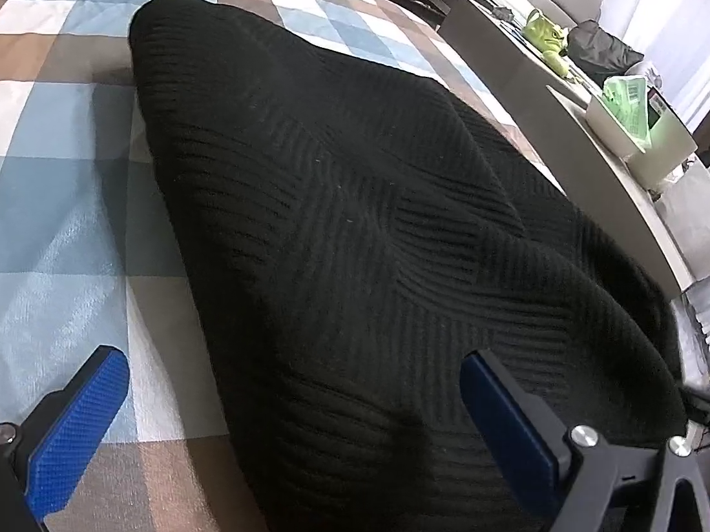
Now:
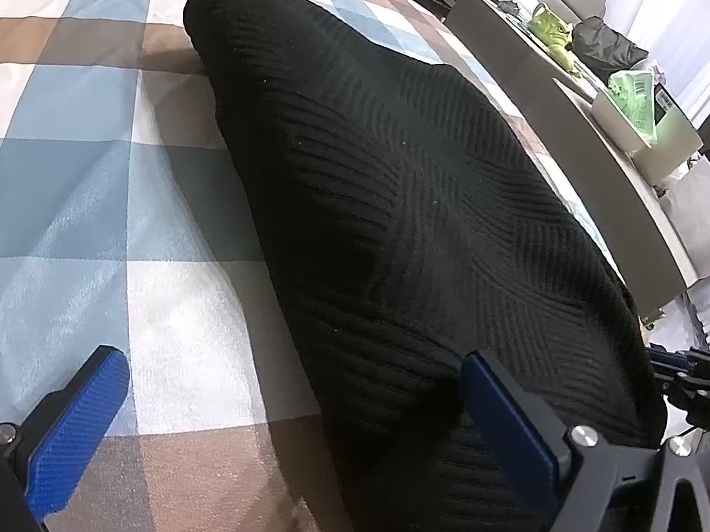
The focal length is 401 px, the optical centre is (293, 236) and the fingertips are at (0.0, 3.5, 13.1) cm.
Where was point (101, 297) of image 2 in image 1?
[101, 311]
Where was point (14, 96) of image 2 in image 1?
[15, 113]
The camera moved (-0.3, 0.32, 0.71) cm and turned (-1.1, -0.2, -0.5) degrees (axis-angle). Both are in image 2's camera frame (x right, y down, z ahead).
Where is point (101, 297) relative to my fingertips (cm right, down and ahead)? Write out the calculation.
Match in image 1: (101, 311)
Lens distortion: too large to triangulate
Estimated depth: about 14.0 cm
Right of the camera: about -7.4 cm
Down from the camera: about 2.3 cm
Offset = (right, down, depth) - fingertips = (-7.4, 2.3, 14.0) - (0.0, 3.5, 13.1) = (-7.4, -1.2, 0.9) cm
Is that point where the fingertips would close? no
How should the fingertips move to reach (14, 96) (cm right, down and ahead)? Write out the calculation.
Match in image 1: (15, 113)
Lens distortion: too large to triangulate
Estimated depth: about 17.4 cm
Right of the camera: about -15.7 cm
Down from the camera: about -7.9 cm
Offset = (right, down, depth) - fingertips = (-15.7, -7.9, 17.4) - (0.0, 3.5, 13.1) = (-15.7, -11.4, 4.3) cm
Is that point where the fingertips would close? no
